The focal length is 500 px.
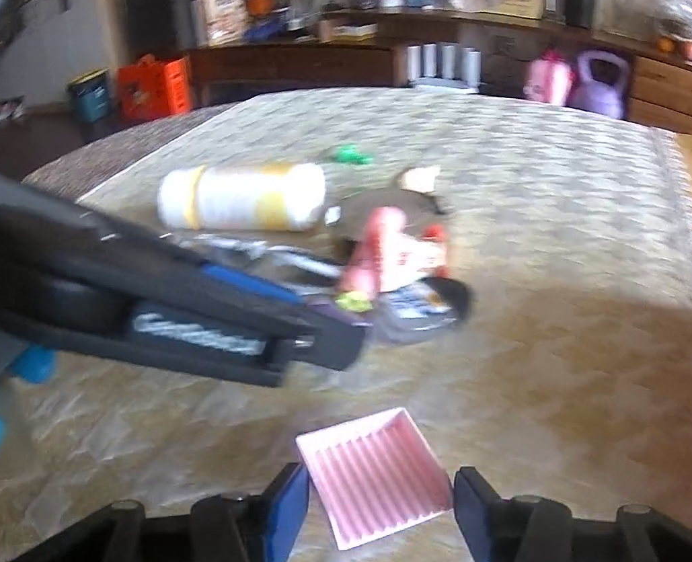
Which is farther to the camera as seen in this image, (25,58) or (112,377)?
(25,58)

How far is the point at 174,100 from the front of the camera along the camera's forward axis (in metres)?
2.29

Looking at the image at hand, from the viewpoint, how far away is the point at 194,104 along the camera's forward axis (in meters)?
2.39

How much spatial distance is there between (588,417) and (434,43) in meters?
1.87

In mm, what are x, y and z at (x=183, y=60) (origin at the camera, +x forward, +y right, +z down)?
(2240, -808, -1115)

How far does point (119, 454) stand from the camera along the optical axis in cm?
19.6

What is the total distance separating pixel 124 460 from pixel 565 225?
0.31m

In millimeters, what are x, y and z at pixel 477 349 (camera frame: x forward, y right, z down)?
(234, 63, 32)

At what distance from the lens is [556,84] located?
1.48m

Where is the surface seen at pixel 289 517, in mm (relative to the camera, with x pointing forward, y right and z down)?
(106, -14, 54)

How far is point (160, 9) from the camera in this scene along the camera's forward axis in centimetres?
219.3

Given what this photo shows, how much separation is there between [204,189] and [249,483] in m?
0.21

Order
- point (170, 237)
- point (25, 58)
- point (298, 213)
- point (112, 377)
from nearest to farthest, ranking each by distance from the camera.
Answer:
point (112, 377)
point (298, 213)
point (170, 237)
point (25, 58)

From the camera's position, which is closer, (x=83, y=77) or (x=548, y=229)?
(x=548, y=229)

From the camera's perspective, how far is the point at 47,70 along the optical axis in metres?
3.00

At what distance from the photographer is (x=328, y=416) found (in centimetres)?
20.8

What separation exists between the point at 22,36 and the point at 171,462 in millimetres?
4267

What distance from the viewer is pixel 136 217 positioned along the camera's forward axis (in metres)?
0.39

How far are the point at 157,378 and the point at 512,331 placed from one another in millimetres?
180

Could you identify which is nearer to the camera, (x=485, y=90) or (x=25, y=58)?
(x=485, y=90)

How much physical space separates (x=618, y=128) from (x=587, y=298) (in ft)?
1.23

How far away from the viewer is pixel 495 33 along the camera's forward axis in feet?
5.90

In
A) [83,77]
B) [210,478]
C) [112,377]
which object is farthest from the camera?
[83,77]
